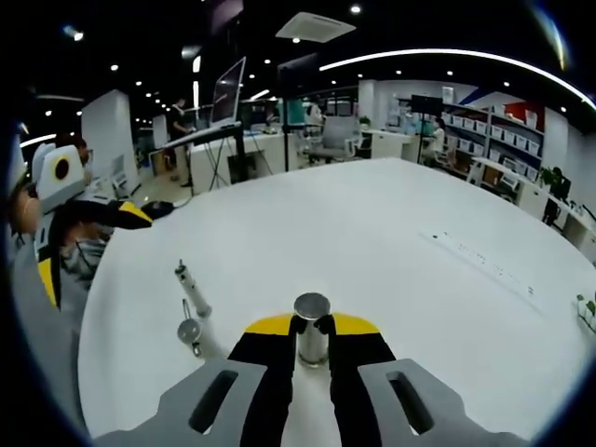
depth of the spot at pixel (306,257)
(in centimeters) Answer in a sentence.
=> The picture puts the spot at pixel (306,257) at a depth of 26.2 cm.
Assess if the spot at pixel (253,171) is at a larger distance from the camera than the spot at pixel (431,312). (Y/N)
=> Y
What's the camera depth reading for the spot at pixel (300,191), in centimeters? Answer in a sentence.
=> The camera is separated from the spot at pixel (300,191) by 47.1 cm.
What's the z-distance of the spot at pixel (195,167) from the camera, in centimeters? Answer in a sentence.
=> The spot at pixel (195,167) lies at roughly 167.8 cm from the camera.
